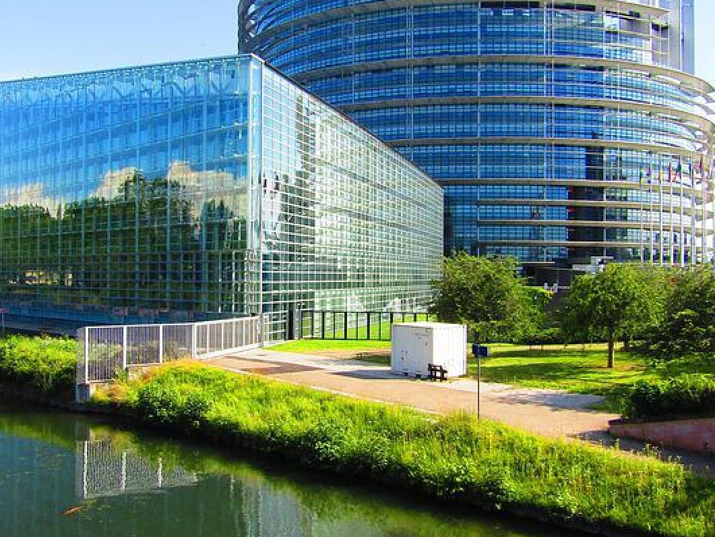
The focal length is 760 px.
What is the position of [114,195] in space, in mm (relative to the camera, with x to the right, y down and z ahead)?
(-14394, -4327, 44339)

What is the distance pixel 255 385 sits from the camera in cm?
2674

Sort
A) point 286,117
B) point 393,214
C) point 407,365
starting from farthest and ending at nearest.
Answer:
point 393,214 → point 286,117 → point 407,365

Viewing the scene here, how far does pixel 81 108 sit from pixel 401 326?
1094 inches

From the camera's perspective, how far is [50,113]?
164ft

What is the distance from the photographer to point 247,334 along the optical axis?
124 feet

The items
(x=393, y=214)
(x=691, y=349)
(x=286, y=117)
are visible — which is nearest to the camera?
(x=691, y=349)

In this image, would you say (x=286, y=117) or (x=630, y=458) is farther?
(x=286, y=117)

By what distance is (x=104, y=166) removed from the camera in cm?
4507

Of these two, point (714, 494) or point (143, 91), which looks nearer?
point (714, 494)

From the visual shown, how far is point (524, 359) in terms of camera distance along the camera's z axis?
37871 millimetres

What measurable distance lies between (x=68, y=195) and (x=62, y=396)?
21661 mm

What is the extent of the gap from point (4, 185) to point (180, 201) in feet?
71.0

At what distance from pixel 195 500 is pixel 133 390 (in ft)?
31.2

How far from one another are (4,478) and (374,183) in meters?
40.8

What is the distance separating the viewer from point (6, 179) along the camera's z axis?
54.2m

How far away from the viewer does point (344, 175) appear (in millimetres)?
51339

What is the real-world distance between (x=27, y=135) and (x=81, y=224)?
1016 cm

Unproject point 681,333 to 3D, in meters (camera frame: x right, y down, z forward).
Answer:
(10.97, 2.19, 26.61)

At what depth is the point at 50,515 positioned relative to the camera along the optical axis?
60.3 ft

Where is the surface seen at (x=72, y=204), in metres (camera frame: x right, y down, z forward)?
(-18.16, -4.06, 47.62)

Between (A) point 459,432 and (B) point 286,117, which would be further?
(B) point 286,117

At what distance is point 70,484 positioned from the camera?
20617 millimetres
